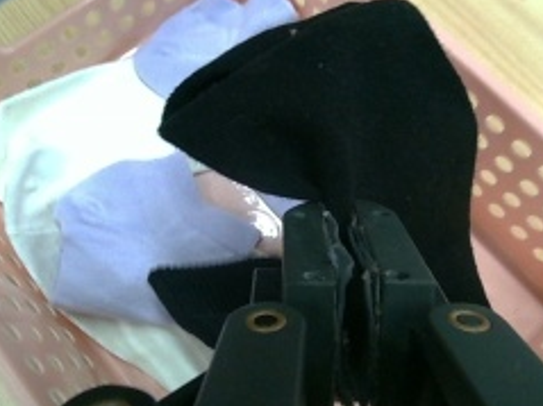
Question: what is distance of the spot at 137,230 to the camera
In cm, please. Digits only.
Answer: 24.4

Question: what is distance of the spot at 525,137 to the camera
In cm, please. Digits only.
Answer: 19.6

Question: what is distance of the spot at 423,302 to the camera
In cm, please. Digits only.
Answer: 7.7

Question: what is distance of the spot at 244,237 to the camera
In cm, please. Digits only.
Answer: 25.3

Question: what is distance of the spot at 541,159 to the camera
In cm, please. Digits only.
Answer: 19.7

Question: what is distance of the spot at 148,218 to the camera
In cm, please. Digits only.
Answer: 24.8

